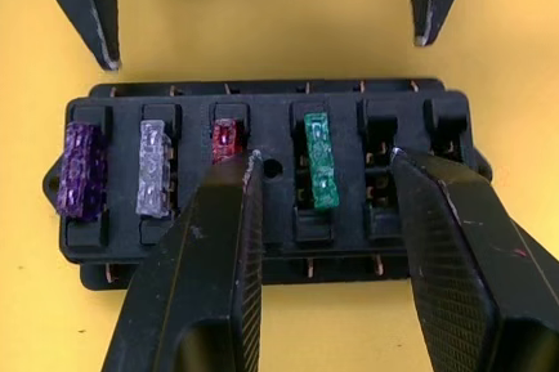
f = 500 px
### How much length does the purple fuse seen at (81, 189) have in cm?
about 1.9 centimeters

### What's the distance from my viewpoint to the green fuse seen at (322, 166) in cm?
about 10.3 centimeters

